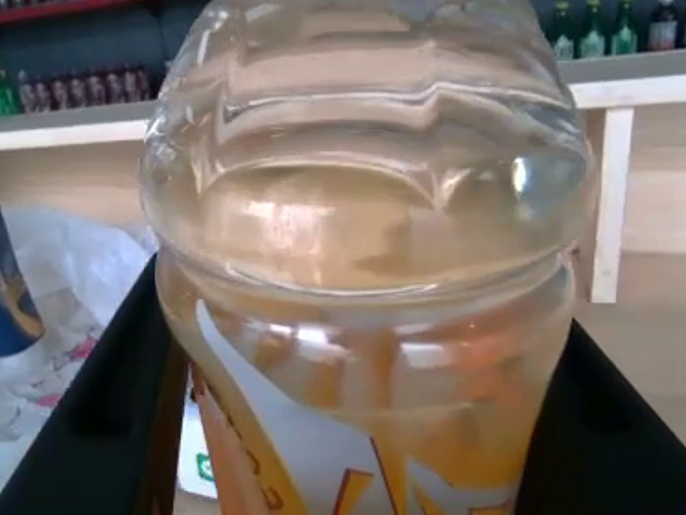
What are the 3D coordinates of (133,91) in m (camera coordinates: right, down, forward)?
(-0.702, -0.554, 1.960)

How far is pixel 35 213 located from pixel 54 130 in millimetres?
102

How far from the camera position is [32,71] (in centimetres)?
203.0

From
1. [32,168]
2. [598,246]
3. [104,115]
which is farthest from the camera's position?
[32,168]

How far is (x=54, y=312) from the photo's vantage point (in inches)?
20.51

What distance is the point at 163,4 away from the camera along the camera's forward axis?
196.7 centimetres

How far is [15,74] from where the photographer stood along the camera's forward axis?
2024mm

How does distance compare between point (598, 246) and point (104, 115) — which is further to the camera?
point (104, 115)

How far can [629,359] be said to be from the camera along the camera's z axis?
0.43m

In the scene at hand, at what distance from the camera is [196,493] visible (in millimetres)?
330

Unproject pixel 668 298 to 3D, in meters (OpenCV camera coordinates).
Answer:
(0.256, 0.033, 0.499)

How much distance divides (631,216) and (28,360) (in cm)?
53.6

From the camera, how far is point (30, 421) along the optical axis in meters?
0.42

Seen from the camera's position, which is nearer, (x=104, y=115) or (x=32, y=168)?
(x=104, y=115)

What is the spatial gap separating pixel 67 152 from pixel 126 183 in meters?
0.08

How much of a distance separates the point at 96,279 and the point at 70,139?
147mm

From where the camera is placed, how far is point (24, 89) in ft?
6.34

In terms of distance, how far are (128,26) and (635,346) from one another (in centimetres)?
200.0

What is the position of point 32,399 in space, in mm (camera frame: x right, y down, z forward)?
(-244, 111, 445)

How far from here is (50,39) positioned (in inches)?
78.53

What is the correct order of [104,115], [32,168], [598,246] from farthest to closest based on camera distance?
[32,168]
[104,115]
[598,246]

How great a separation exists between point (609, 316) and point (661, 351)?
0.05 m
